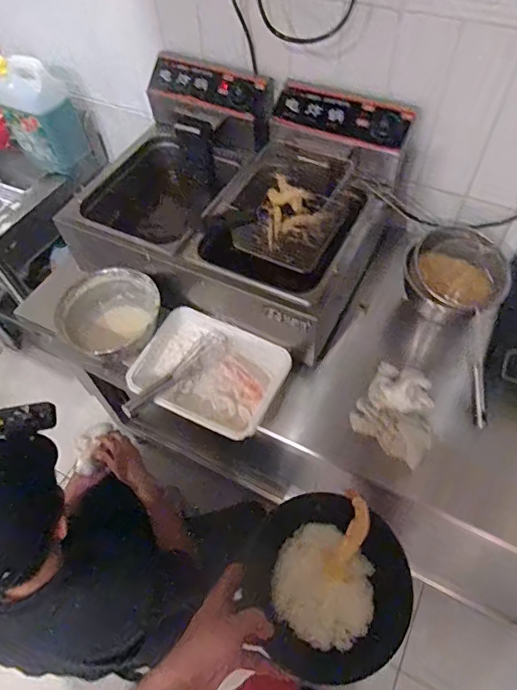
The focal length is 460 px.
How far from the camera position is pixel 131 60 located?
124.7 cm

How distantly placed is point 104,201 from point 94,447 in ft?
2.03

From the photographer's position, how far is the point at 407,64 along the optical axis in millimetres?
835

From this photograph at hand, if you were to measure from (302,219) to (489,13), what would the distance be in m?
0.43

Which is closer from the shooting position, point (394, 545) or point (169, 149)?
point (394, 545)

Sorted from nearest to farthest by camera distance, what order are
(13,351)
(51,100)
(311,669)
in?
(311,669) < (51,100) < (13,351)

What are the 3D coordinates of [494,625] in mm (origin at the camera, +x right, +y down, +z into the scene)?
(658, 784, 1274)

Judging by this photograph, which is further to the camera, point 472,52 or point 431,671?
point 431,671

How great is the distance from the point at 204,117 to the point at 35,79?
0.47m

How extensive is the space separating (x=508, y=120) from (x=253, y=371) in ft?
2.15

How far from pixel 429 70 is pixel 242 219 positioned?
431mm

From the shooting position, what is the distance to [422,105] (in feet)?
2.85

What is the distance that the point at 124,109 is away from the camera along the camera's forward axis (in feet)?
4.38

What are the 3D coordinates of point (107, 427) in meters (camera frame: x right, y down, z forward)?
(-0.407, 0.222, 1.226)

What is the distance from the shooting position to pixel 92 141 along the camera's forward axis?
134.2 cm

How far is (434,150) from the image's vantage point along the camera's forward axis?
923 mm

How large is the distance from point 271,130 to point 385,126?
231mm

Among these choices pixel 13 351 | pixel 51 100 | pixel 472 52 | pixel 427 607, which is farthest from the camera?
pixel 13 351

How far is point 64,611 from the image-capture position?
36.53 inches

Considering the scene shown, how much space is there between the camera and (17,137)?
1.27 metres

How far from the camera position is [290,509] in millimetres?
567

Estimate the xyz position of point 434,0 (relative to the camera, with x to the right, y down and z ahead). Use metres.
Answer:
(0.287, -0.563, 0.745)

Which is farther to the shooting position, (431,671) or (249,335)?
(431,671)
